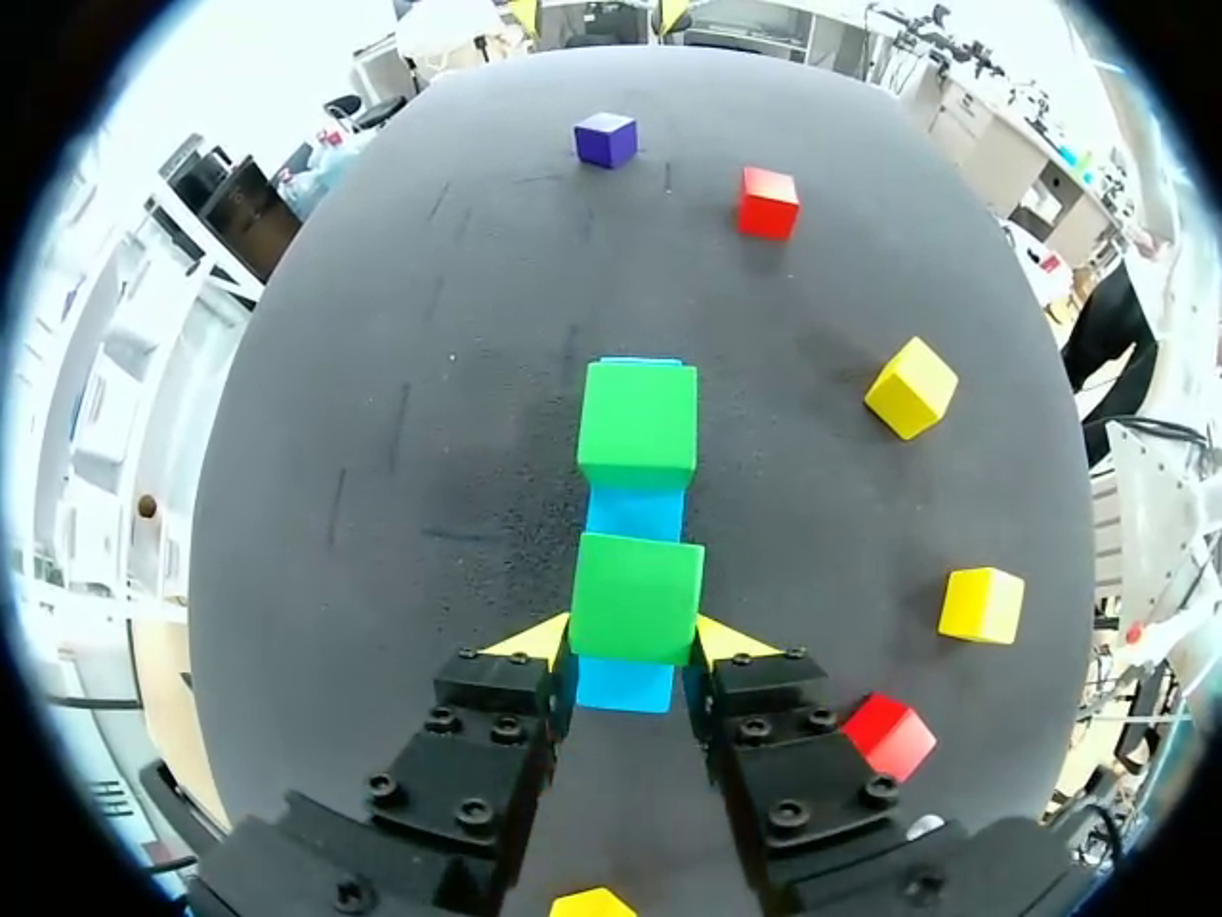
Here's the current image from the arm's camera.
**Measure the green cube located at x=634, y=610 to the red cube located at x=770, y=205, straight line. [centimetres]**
20.7 centimetres

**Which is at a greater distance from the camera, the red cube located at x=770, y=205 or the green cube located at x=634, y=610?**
the red cube

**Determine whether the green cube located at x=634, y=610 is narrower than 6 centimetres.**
yep

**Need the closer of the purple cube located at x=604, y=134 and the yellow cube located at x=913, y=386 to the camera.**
the yellow cube

